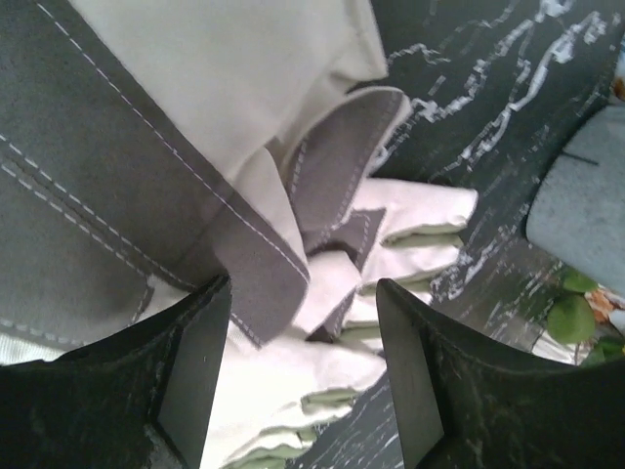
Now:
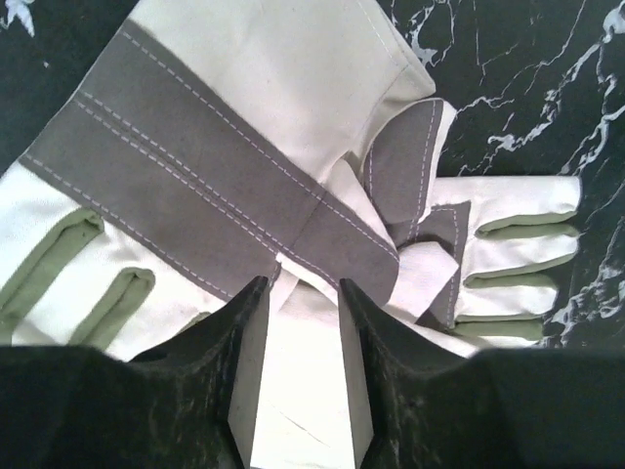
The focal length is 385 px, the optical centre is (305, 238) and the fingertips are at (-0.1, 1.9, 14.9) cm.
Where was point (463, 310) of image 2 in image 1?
[350, 316]
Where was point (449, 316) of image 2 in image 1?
[337, 325]
